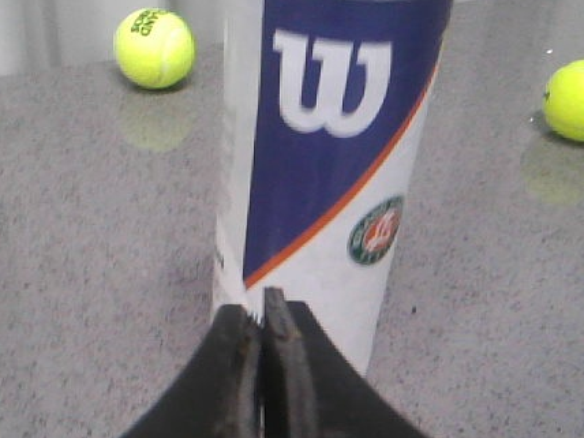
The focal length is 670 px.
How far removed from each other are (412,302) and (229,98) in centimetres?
20.1

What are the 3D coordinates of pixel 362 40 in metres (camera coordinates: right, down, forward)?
(0.020, -0.051, 0.190)

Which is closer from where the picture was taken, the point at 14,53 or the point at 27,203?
the point at 27,203

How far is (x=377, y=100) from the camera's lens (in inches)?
7.99

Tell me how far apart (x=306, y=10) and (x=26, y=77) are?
1.470 ft

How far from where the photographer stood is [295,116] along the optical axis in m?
0.206

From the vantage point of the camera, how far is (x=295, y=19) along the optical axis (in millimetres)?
188

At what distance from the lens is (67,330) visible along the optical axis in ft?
1.113

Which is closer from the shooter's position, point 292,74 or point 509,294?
point 292,74

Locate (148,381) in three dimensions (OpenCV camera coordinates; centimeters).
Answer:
(-6.8, 7.7, 31.8)

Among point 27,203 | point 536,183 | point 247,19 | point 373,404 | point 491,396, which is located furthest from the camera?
point 536,183

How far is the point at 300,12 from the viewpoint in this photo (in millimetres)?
187

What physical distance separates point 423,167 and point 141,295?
23.8cm

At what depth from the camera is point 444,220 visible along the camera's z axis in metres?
0.446

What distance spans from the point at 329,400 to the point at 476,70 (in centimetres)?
61.9

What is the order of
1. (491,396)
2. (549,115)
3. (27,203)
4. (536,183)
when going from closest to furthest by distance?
(491,396) < (27,203) < (536,183) < (549,115)

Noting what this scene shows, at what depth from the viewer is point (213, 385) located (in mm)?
89

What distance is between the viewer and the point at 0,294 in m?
0.356

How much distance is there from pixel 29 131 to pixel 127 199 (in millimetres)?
119

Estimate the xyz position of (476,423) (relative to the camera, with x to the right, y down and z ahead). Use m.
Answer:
(0.084, 0.094, 0.317)

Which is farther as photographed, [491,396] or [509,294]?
[509,294]

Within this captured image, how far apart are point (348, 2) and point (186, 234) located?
0.824ft

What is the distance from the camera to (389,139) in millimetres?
215
